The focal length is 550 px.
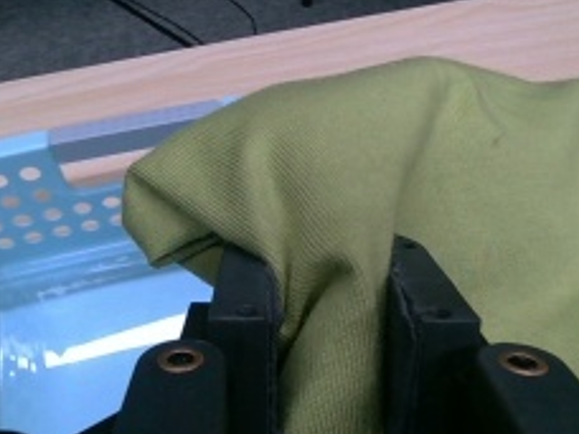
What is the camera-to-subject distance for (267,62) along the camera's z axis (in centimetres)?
39.4

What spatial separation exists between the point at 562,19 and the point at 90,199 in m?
0.369

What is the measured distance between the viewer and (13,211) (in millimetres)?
270

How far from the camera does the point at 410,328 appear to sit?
7.6cm

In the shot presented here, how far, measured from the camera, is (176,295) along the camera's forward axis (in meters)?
0.295

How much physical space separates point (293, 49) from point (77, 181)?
0.583ft

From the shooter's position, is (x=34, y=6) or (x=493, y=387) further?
(x=34, y=6)

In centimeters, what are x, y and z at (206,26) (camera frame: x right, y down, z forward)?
(-20.5, -46.9, 138.4)

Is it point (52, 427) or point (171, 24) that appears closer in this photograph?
point (52, 427)

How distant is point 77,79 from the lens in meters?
0.381

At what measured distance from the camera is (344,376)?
7.9cm

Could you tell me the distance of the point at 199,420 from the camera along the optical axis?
0.194ft

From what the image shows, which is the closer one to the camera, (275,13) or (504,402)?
(504,402)

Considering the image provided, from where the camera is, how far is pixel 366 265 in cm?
8.5

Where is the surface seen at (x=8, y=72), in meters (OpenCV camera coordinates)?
(-0.665, -0.342, 1.302)

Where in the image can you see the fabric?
[499, 222]

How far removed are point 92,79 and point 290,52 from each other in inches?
5.49
